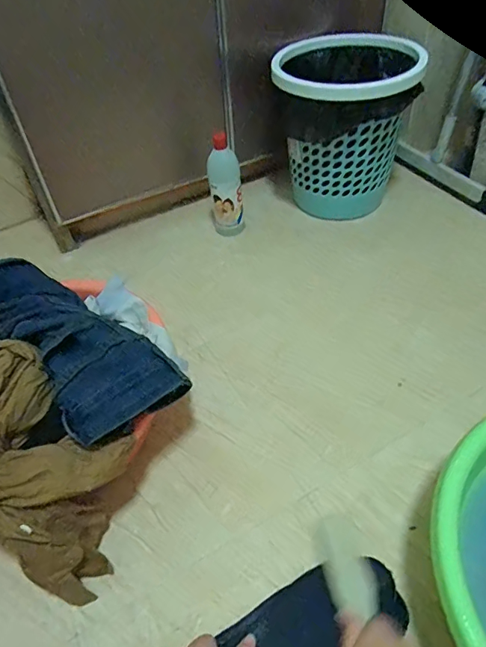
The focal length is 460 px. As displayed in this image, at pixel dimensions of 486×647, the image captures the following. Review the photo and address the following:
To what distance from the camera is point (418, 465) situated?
1.883ft

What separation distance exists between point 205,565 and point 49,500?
7.72 inches

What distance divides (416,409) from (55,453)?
461 millimetres

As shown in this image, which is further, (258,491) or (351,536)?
(258,491)

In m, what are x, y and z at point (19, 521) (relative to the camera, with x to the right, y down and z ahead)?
(-0.220, 0.196, 0.448)

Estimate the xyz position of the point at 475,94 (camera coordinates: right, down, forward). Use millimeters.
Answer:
(426, -419, 836)

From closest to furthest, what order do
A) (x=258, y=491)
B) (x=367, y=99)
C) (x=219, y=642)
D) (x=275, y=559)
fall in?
1. (x=219, y=642)
2. (x=275, y=559)
3. (x=258, y=491)
4. (x=367, y=99)

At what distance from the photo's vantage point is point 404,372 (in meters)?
0.675

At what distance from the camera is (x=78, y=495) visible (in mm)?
472

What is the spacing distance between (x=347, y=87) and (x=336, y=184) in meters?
0.171

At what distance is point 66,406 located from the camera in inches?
18.86

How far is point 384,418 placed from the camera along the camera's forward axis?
62.7 centimetres

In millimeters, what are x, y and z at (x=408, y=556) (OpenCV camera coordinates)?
(185, 261, 504)

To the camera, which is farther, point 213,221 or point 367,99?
point 213,221

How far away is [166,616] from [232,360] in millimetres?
349

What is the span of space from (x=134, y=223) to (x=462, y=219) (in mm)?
663

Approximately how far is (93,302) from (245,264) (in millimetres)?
307

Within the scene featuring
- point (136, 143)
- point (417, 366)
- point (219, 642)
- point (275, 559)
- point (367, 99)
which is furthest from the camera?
point (136, 143)

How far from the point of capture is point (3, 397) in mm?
478

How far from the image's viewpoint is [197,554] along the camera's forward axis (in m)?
0.536

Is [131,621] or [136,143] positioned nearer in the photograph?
[131,621]

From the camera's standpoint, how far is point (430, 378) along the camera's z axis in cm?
65.6

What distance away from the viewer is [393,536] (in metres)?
0.521
